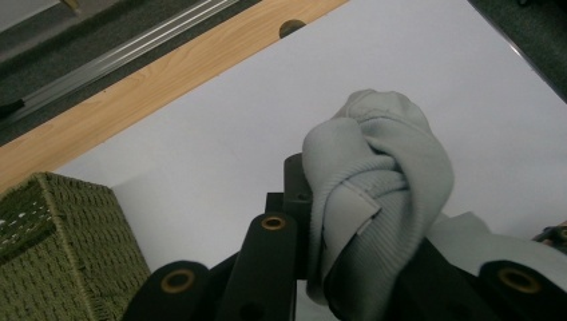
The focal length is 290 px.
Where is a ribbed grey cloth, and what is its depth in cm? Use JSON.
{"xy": [376, 163], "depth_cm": 7.7}
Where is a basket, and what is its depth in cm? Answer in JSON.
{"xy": [75, 272], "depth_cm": 27.5}
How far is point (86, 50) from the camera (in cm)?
116.1
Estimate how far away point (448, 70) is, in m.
0.421
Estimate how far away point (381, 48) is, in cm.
43.6
